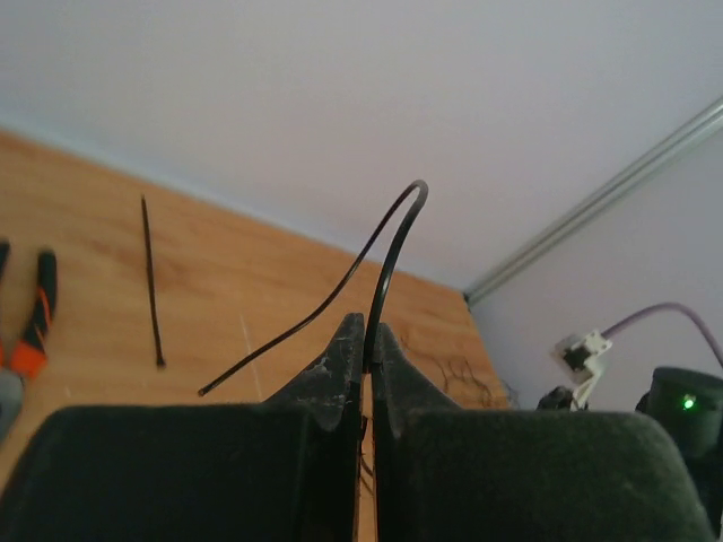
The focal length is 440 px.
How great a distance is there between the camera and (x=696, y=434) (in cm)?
34.2

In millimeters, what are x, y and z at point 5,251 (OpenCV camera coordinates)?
(-333, -22, 399)

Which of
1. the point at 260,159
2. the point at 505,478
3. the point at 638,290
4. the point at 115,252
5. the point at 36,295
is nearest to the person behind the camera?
the point at 505,478

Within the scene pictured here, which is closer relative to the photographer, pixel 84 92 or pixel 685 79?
pixel 84 92

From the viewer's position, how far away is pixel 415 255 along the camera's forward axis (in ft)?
2.982

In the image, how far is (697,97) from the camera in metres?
0.759

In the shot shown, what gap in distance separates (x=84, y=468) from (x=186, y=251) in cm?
57.9

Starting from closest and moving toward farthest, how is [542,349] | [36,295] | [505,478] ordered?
1. [505,478]
2. [36,295]
3. [542,349]

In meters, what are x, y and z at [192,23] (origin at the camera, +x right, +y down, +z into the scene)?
(-0.195, -0.279, 0.484)

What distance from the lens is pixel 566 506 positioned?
0.030m

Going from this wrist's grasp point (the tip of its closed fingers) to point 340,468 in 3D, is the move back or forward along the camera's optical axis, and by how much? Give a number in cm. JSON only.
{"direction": "back", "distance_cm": 9.9}

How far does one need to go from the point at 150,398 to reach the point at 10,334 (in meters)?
0.129

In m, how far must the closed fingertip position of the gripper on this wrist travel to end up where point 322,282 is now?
0.570

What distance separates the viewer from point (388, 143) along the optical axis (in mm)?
676

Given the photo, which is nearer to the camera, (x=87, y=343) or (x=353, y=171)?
(x=87, y=343)

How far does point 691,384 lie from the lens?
348 mm

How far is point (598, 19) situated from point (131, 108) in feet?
2.065

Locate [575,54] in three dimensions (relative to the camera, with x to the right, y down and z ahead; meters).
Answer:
(0.301, -0.321, 0.635)

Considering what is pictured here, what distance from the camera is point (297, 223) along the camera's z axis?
74.9 cm

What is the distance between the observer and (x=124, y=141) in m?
0.569

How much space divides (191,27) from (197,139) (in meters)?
0.145

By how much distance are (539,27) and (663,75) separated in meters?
0.273

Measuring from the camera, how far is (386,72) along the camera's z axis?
1.920 feet

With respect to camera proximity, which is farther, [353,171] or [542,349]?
[542,349]

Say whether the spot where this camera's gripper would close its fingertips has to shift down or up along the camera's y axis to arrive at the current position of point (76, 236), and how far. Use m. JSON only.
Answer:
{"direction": "up", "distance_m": 0.061}

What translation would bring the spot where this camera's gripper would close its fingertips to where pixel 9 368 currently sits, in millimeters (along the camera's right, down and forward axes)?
(-288, 57, 201)

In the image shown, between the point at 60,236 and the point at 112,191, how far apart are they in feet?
0.338
